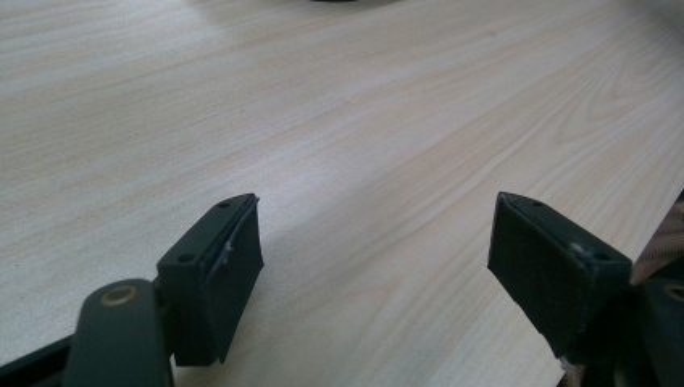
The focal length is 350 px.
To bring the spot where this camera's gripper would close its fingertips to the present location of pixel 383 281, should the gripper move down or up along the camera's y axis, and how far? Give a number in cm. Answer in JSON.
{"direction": "down", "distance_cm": 2.6}

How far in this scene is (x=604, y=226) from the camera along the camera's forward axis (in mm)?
183

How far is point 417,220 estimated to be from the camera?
14.8 cm

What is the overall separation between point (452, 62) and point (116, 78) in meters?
0.166

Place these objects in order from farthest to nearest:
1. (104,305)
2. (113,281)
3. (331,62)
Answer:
(331,62), (113,281), (104,305)

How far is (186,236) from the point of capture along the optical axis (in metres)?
0.074

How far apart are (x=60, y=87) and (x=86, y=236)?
0.057 m

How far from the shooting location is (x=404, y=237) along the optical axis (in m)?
0.143

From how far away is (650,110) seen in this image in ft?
0.817

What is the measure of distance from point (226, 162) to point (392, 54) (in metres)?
0.109

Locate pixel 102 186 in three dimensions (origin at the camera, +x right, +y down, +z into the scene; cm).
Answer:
(-7.9, -0.3, 11.5)

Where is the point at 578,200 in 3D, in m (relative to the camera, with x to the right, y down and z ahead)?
(0.126, 0.004, 0.185)

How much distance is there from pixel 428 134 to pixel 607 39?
0.707 feet

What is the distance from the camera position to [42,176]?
0.111m

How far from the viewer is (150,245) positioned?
112 mm

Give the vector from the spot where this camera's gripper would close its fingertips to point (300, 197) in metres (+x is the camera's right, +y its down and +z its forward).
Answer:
(-0.026, -0.006, 0.022)

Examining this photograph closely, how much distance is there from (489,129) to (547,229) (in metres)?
0.123

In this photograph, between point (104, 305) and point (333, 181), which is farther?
point (333, 181)

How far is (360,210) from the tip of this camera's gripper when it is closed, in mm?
28

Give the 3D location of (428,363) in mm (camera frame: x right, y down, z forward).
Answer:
(31, 61, 124)

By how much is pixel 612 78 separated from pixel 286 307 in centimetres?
27.9

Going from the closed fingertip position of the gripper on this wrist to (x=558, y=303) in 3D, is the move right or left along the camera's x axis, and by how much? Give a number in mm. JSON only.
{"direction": "right", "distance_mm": 36}

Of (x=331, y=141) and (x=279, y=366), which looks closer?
(x=279, y=366)

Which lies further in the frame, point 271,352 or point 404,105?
point 404,105

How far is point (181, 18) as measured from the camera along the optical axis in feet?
0.499

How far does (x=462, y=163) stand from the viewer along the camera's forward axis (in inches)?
6.68

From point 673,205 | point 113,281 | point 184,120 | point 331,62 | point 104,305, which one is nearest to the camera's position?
point 104,305
